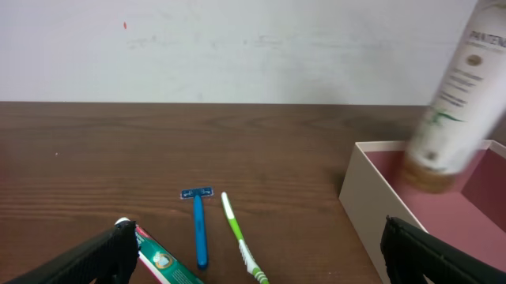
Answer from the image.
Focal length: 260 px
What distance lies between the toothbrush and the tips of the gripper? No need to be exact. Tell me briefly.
approx 18cm
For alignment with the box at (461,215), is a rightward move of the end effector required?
Yes
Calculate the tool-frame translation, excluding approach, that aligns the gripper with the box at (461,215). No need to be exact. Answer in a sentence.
Move the gripper 27cm right and 16cm down.
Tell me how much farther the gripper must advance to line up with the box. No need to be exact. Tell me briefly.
Still 19cm.
